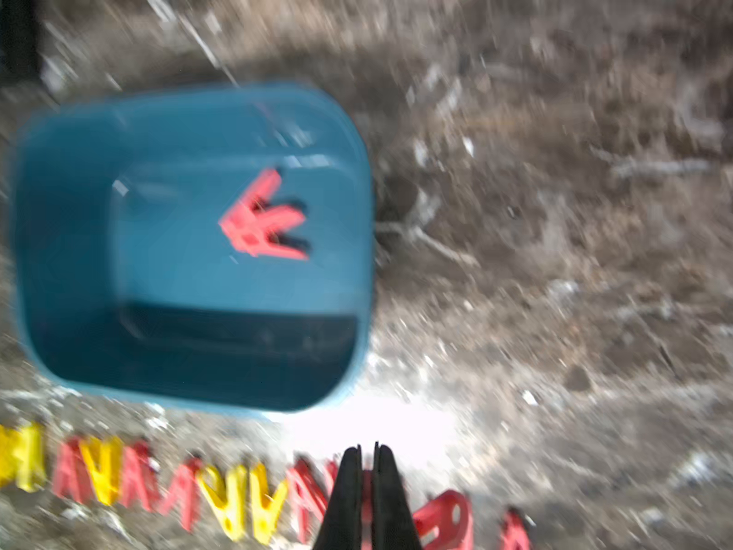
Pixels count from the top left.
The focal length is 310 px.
The front-to-back separation from pixel x=727, y=244 back to pixel x=69, y=497 is 12 cm.
Pixel x=560, y=483 sits 20 cm from the camera.
Comparing pixel x=262, y=338 and pixel x=199, y=129, the more distant object is pixel x=262, y=338.
Looking through the camera, pixel x=258, y=314 is about 24 cm away.
Measured point to point, pixel x=505, y=29 and pixel x=69, y=497 are 52 cm apart.
The photo places pixel x=505, y=29 at a depth of 20 cm.
distance from pixel x=560, y=483 to pixel x=199, y=129 is roughly 32 cm
